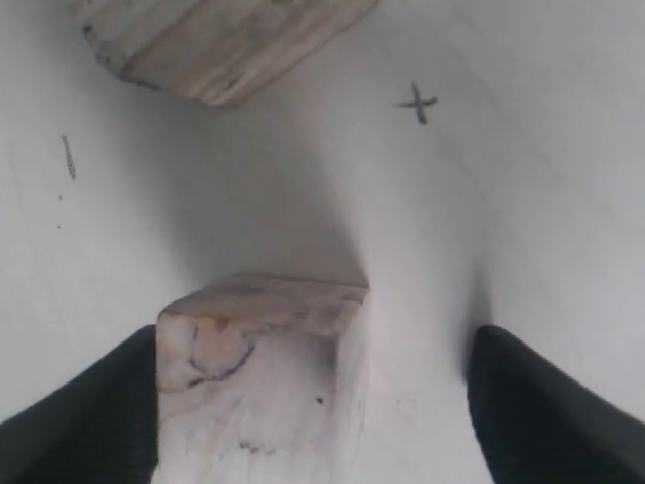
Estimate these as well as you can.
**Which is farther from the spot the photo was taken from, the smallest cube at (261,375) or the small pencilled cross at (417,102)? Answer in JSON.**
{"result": "small pencilled cross"}

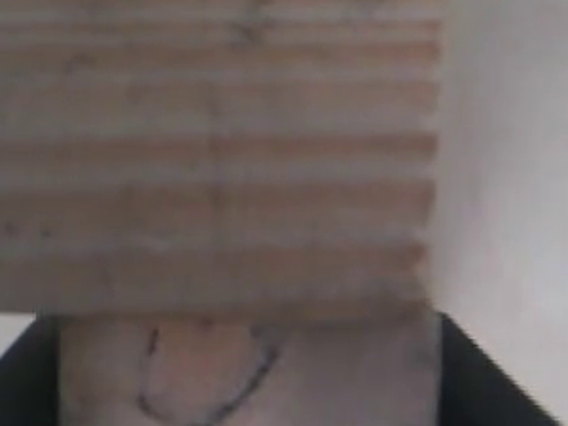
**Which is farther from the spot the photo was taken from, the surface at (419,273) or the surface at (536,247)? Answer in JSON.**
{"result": "surface at (536,247)"}

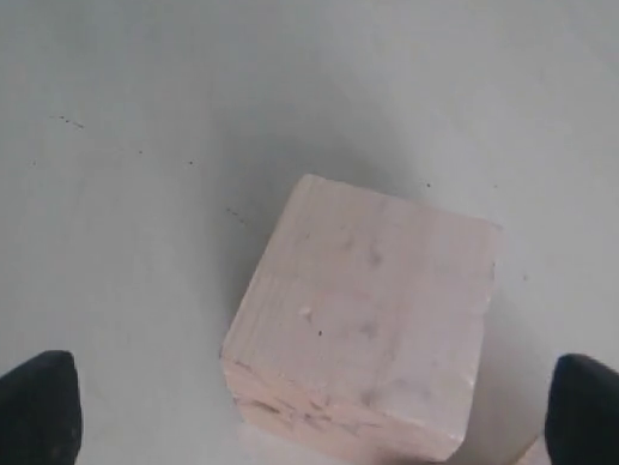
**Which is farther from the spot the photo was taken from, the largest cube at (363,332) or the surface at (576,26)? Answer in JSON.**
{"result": "surface at (576,26)"}

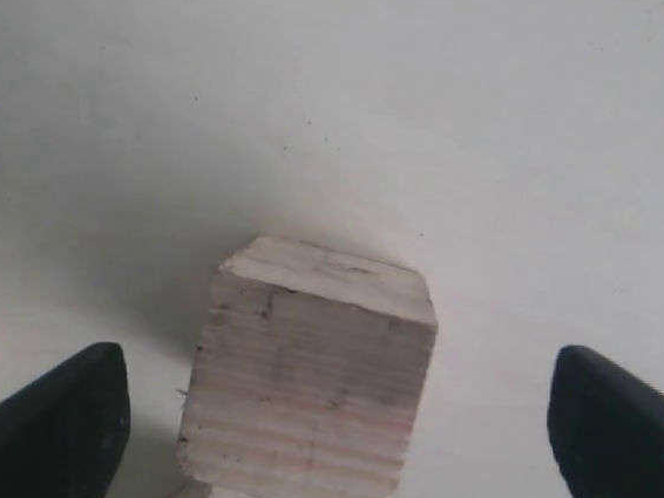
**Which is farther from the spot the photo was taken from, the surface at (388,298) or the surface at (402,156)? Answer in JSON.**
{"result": "surface at (402,156)"}

